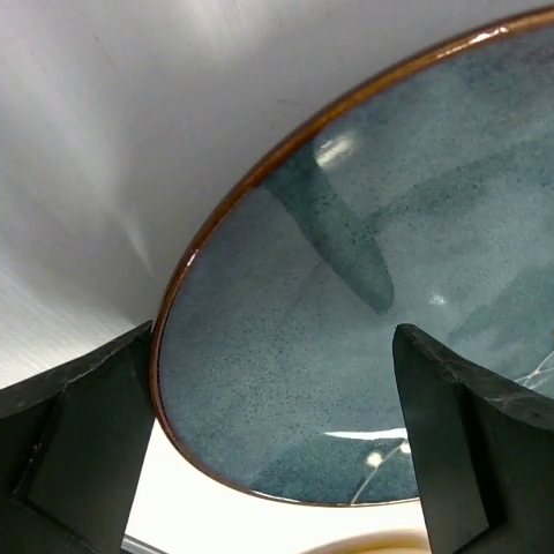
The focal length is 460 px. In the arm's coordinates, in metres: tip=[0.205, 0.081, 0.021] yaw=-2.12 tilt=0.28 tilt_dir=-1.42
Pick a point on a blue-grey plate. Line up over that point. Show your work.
Blue-grey plate: pixel (483, 202)
Spot straight below the gripper: (279, 332)
Gap right in the image ≈ 0.061 m
Gap up in the image ≈ 0.043 m
Image right, in the arm's axes = (cos(yaw), sin(yaw)) = (cos(-2.12), sin(-2.12)) = (-0.522, -0.853)
Image up, in the arm's axes = (-sin(yaw), cos(yaw)) = (0.853, -0.522)
Move = gap right · image right + gap up · image up = 0.061 · (-0.522, -0.853) + 0.043 · (0.853, -0.522) = (0.005, -0.074) m
Goal = tip + move = (0.205, 0.081) + (0.005, -0.074) = (0.210, 0.007) m
Length of the move = √(0.005² + (-0.074)²) = 0.074 m
Lined up to begin with (within 0.02 m)? 0.074 ≥ 0.02, so no
